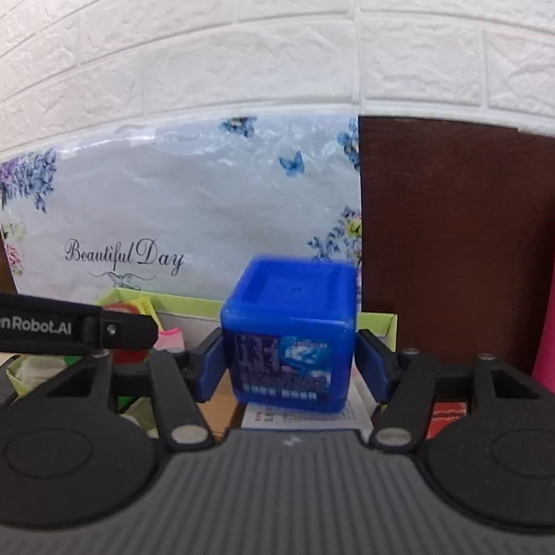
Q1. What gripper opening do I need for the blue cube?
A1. Approximately 5.0 centimeters.

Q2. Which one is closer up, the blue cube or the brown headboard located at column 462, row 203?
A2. The blue cube.

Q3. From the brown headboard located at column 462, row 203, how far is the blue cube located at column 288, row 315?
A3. About 17.8 centimeters.

